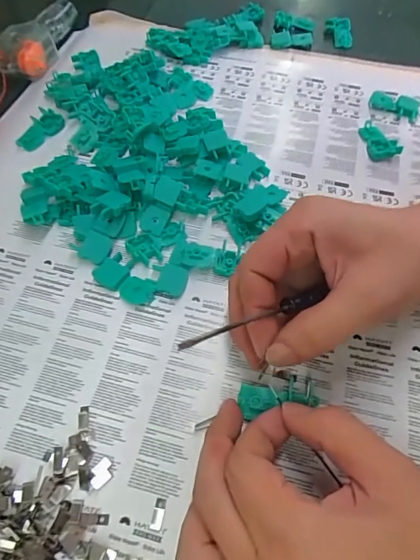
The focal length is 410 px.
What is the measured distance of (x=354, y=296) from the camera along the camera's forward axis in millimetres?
194

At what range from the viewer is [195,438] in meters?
0.220

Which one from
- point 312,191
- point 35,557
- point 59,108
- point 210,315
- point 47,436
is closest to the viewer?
point 35,557

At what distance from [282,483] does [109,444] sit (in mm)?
100

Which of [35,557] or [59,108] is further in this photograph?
[59,108]

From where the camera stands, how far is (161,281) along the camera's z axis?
0.267 meters

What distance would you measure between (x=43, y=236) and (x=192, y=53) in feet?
0.774

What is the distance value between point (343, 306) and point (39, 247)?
20.7 centimetres

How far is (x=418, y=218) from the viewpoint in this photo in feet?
0.715

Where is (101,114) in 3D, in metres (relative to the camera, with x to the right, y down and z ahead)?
(-0.091, -0.138, 0.339)

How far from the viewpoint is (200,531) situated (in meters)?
0.178

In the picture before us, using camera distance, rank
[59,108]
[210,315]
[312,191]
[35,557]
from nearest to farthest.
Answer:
[35,557]
[210,315]
[312,191]
[59,108]

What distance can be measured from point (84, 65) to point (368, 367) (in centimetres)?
37.0

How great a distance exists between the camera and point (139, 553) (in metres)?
0.194

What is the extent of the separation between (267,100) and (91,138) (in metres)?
0.167

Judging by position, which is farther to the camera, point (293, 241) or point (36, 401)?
point (36, 401)

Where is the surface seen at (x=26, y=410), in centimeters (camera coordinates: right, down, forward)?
(-10.3, 7.3, 22.9)

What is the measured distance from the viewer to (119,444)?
0.220 metres

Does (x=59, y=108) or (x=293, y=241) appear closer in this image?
(x=293, y=241)

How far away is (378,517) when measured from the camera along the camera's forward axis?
0.494 feet

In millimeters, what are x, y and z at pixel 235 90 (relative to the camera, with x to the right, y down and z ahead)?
(24, -179, 384)

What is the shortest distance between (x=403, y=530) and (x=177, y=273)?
0.181m

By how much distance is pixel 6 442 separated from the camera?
0.220 metres
